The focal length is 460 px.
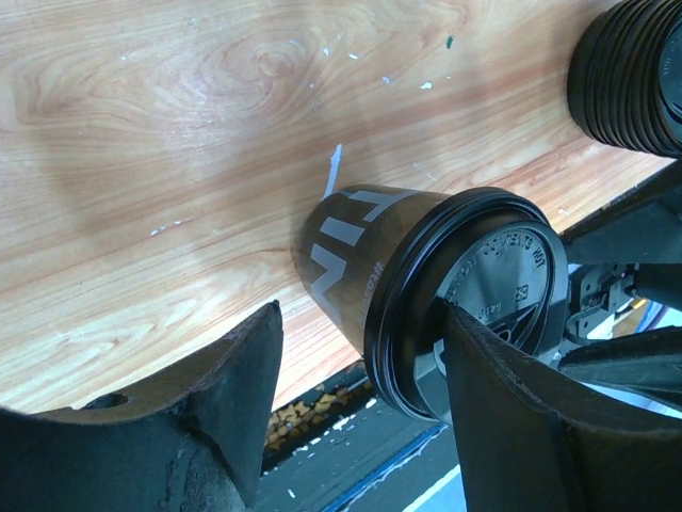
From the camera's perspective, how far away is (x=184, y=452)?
67 millimetres

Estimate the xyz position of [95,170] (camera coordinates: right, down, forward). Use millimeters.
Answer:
(-89, -31, 172)

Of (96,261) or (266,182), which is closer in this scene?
(96,261)

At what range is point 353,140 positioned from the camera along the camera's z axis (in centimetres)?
22.4

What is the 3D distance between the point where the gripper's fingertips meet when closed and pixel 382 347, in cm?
1.3

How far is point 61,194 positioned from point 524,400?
16.7cm

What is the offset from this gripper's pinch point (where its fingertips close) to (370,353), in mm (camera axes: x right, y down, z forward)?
(3, 14, 4)

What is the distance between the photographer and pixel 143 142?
17.7 cm

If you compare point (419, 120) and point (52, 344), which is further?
point (419, 120)

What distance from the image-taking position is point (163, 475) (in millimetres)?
60

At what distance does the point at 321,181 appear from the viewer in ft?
0.728

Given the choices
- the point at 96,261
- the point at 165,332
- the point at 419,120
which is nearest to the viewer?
the point at 96,261

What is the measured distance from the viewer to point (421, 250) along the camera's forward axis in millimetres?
144

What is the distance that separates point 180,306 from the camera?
0.205 m

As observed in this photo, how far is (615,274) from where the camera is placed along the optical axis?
0.400 meters

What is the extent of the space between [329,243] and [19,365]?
4.99 inches

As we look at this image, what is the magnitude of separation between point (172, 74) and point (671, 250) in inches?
8.21

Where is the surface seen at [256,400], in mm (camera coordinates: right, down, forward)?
(-20, 34, 110)

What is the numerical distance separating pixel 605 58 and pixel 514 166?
3.14 inches

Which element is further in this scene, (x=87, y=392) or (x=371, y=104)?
(x=371, y=104)

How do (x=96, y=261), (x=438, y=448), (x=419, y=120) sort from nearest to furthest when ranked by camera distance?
(x=96, y=261), (x=419, y=120), (x=438, y=448)

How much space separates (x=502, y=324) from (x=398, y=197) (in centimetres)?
6.2

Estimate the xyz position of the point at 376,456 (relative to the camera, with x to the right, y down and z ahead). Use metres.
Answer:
(0.025, 0.136, 0.311)

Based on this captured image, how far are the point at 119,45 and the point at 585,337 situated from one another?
0.415m

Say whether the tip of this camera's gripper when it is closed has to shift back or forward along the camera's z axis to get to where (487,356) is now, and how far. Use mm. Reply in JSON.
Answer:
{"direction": "back", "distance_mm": 52}

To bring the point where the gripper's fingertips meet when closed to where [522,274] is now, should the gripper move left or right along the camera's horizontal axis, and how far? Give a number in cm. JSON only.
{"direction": "right", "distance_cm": 5.7}

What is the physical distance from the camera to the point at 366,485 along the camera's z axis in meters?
0.310
